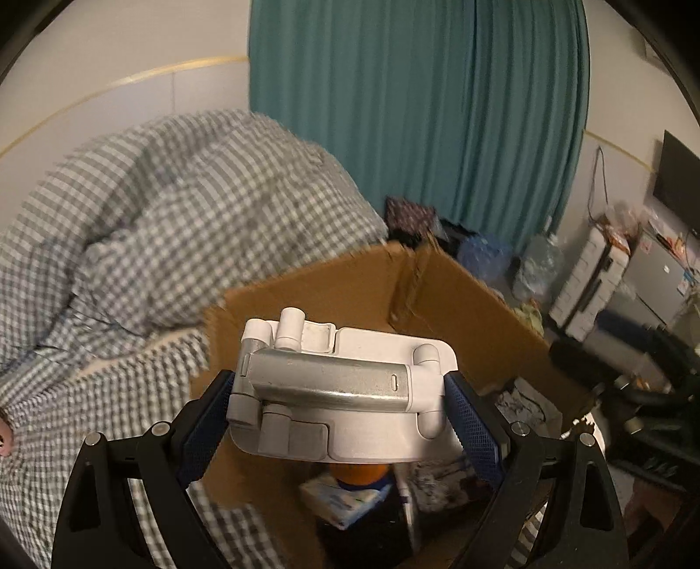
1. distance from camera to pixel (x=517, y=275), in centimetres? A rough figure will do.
148 cm.
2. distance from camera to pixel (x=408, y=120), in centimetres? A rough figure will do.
145 cm.
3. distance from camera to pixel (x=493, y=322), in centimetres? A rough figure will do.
24 cm.
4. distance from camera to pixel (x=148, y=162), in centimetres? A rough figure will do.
29 cm.
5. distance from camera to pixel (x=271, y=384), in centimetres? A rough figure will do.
9 cm.
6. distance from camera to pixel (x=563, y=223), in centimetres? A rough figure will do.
126 cm.
